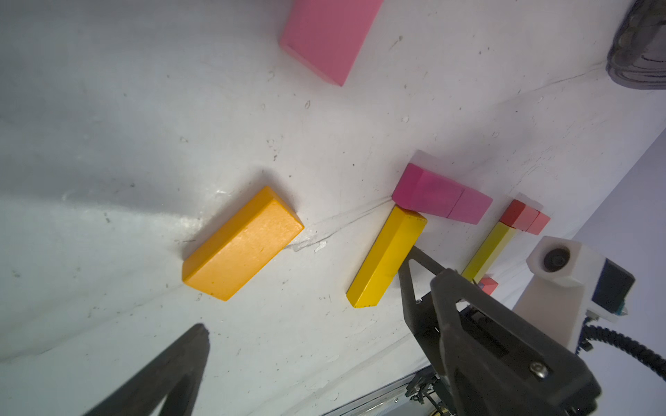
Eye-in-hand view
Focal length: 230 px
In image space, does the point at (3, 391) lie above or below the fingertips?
below
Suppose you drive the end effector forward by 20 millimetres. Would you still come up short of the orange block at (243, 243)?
yes
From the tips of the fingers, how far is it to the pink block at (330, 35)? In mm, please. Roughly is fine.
113
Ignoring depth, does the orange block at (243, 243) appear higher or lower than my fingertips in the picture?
higher
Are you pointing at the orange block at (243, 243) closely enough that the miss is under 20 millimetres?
no
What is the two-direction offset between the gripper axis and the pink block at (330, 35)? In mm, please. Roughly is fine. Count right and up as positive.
[1, 102]
